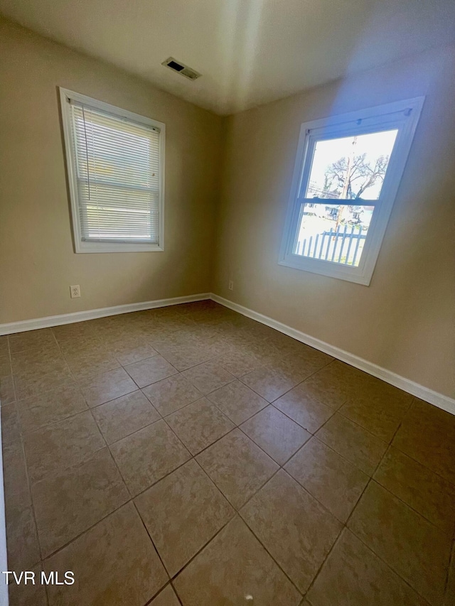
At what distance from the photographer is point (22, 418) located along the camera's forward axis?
1412 mm

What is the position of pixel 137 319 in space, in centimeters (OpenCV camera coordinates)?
(-106, 19, 284)

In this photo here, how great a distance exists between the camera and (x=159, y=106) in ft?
8.39

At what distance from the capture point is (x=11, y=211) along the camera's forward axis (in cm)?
205

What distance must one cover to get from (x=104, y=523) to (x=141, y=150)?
3.03 m

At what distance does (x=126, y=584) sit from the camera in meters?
0.82

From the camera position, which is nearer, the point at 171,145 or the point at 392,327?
the point at 392,327

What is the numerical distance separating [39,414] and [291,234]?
2.58m

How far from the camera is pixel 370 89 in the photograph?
74.5 inches

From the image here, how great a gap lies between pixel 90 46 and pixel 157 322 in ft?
8.09

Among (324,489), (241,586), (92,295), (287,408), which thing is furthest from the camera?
(92,295)

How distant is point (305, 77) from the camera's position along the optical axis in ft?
6.80

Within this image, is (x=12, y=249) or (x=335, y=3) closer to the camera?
(x=335, y=3)

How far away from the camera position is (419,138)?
5.65 feet

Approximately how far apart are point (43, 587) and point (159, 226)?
2859 millimetres

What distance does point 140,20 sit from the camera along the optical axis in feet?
5.33

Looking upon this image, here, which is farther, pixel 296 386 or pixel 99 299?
pixel 99 299

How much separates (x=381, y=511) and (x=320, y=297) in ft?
5.57

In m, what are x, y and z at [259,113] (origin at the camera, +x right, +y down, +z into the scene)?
(0.35, -2.10, 2.67)

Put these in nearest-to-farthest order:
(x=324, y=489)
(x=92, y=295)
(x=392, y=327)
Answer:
(x=324, y=489), (x=392, y=327), (x=92, y=295)

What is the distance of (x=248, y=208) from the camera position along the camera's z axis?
9.75ft

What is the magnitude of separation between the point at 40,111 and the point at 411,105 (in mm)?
2876

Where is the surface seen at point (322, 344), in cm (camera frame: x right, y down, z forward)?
(98, 42, 248)
